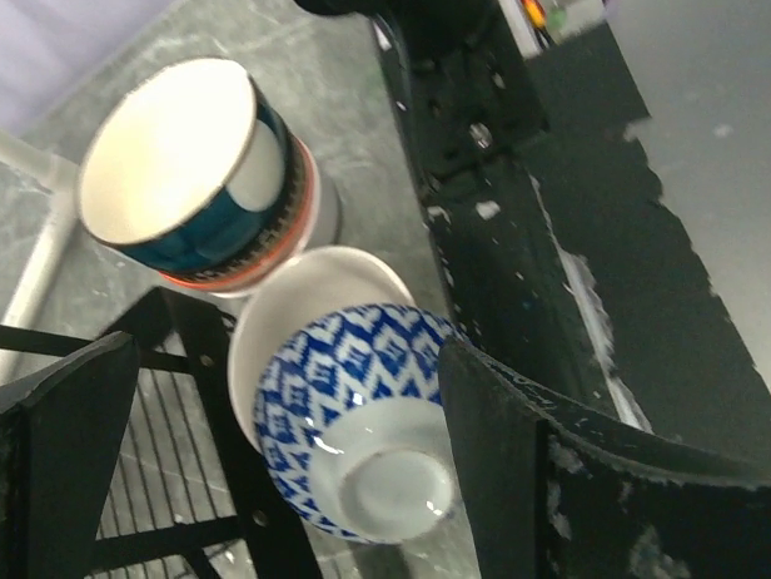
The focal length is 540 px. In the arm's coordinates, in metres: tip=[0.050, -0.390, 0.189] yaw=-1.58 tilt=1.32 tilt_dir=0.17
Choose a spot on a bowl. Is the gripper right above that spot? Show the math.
Bowl: at (347, 404)
Where the gripper would land: (407, 389)
Offset right in the image: about -0.022 m
Offset up in the image: about -0.005 m
Image right, in the arm's axes = (cos(yaw), sin(yaw)) = (cos(-1.58), sin(-1.58)) = (-0.009, -1.000)
Image up, in the arm's axes = (-sin(yaw), cos(yaw)) = (1.000, -0.009)
Move = offset right * image right + offset up * image up = -0.022 * (-0.009, -1.000) + (-0.005) * (1.000, -0.009) = (-0.005, 0.022) m
Target = tip + move = (0.050, -0.390) + (-0.005, 0.022) = (0.045, -0.368) m
Length of the move = sqrt((-0.005)^2 + 0.022^2) = 0.023 m
Lined up (within 0.02 m)? 0.023 >= 0.02, so no
